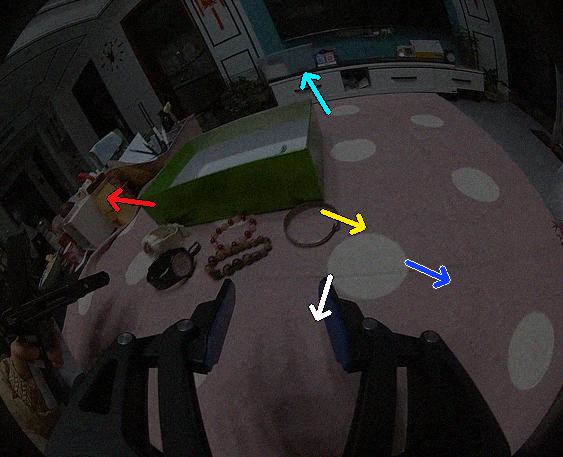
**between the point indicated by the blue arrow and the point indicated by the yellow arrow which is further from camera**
point indicated by the yellow arrow

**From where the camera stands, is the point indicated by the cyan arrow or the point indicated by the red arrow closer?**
point indicated by the red arrow

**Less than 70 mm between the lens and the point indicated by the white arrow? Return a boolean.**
False

